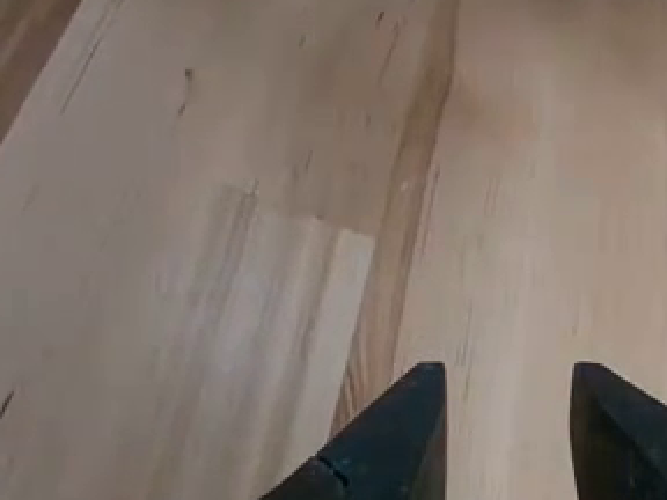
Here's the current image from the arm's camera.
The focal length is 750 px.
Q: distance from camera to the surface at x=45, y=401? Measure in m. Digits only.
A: 0.159
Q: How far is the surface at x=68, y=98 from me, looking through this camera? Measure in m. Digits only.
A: 0.189
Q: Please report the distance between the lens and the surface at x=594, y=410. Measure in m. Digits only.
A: 0.087
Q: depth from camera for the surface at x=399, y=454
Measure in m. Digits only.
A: 0.074
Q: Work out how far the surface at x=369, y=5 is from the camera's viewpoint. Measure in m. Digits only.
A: 0.226
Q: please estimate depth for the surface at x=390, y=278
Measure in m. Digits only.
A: 0.189
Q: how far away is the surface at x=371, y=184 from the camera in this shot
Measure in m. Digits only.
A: 0.199
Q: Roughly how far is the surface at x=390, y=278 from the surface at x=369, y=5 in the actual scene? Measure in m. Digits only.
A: 0.088
